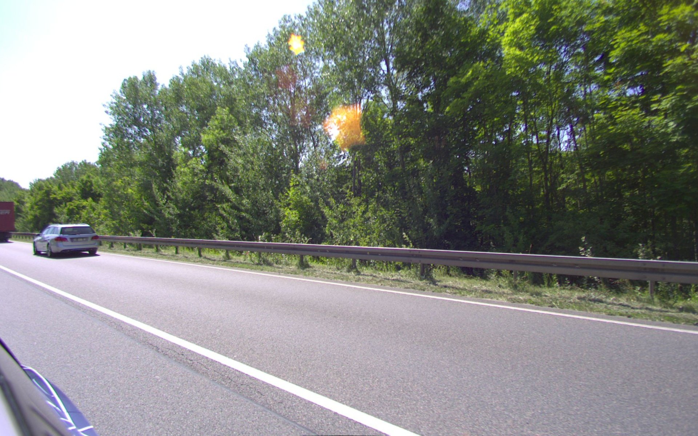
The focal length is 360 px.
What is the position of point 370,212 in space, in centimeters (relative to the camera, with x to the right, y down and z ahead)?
(100, -14, 1335)

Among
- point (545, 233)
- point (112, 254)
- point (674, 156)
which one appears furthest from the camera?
point (112, 254)

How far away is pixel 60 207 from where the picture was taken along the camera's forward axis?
147ft

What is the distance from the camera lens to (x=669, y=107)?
25.8ft

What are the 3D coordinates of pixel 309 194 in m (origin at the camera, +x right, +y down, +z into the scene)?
(-1.44, -0.90, 15.46)

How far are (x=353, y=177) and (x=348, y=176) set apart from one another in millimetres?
292

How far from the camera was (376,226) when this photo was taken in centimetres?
1310

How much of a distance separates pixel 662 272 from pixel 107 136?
3168 cm

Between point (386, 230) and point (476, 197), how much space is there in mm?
3221

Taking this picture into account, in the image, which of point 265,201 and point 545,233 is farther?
point 265,201

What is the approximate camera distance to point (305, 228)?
17305mm

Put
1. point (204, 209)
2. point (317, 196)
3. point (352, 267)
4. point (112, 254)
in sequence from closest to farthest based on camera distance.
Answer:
point (352, 267) < point (317, 196) < point (112, 254) < point (204, 209)

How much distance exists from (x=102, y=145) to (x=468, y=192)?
1141 inches

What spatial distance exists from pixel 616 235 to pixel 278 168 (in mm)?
14492

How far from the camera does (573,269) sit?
6.00 meters

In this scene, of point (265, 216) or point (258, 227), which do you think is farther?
point (265, 216)

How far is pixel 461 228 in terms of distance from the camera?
11256 millimetres

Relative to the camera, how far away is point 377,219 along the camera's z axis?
14.0m

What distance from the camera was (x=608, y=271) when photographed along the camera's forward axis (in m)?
5.71

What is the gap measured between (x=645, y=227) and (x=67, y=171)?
271ft

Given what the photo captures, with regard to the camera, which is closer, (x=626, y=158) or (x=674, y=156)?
(x=674, y=156)

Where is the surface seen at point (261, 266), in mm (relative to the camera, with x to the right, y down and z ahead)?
(-2566, 1523, 11313)

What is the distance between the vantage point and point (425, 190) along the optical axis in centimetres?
1059
